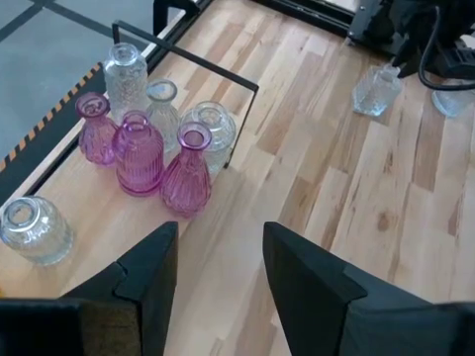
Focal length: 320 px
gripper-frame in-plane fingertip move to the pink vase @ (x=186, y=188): 2.2 centimetres left / 8.6 centimetres down
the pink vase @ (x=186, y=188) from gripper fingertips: 28.1 centimetres
